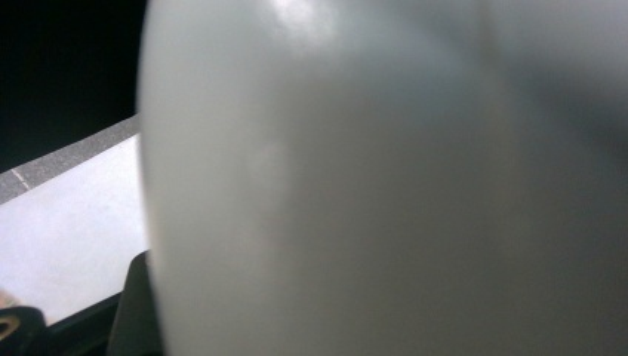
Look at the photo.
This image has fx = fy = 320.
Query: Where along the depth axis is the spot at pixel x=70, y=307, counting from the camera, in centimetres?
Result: 28.4 cm.
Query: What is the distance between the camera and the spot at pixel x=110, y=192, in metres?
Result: 0.373 m.
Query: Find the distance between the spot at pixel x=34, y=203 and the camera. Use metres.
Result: 0.357 m.
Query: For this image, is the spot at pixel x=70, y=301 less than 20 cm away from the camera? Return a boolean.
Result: False
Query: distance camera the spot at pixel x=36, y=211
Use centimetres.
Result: 35.0 cm.
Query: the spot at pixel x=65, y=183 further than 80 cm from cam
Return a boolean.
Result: False
